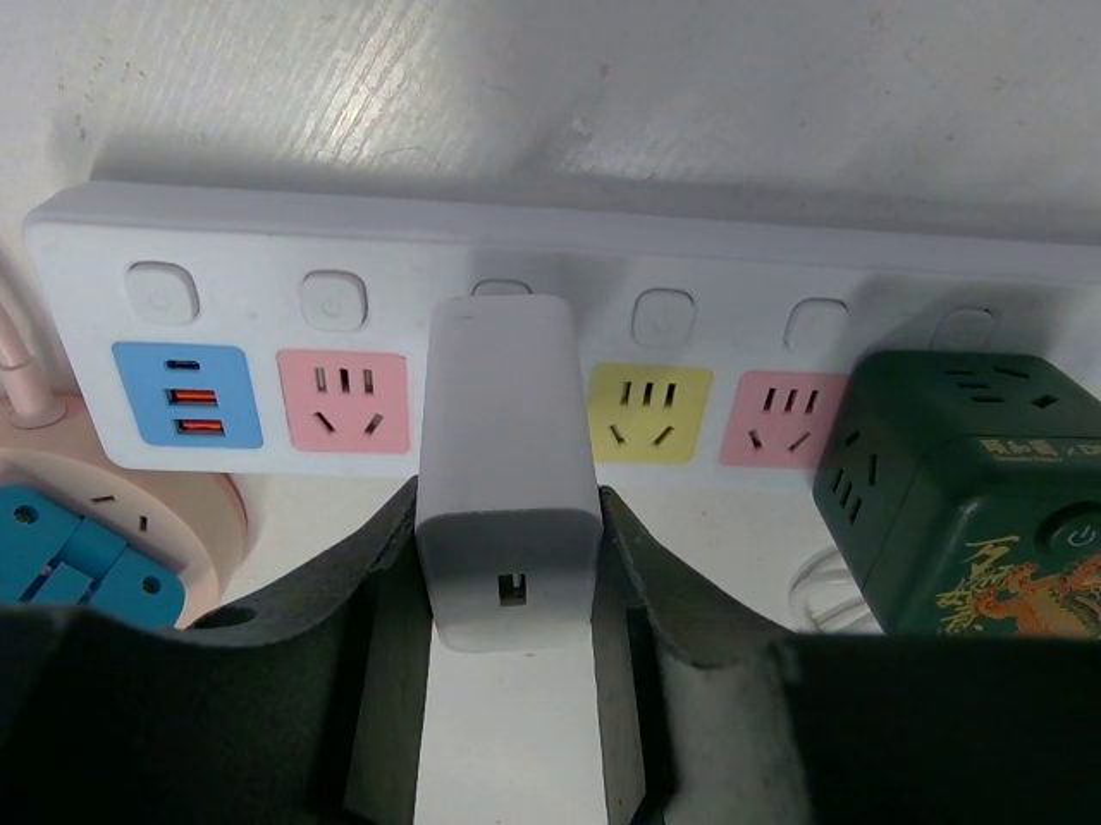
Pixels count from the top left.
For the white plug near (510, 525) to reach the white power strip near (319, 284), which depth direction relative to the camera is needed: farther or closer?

farther

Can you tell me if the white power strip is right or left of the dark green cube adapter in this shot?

left

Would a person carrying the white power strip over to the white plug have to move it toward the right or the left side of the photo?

right

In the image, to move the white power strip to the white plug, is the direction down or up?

down

